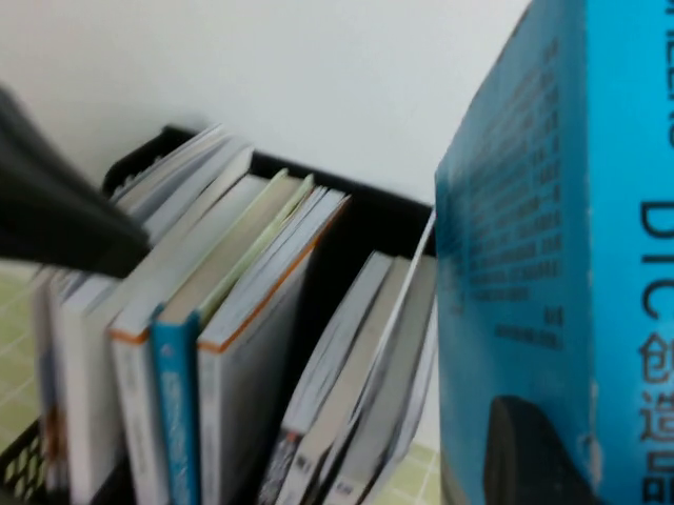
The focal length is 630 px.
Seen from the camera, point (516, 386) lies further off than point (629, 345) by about 37mm.
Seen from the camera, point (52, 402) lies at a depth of 414mm.
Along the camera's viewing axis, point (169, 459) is 421mm out.
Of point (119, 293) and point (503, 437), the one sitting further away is point (119, 293).
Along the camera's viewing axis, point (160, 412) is 396mm out.
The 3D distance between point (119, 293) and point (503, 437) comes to 316mm.
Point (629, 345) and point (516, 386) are 40mm apart.
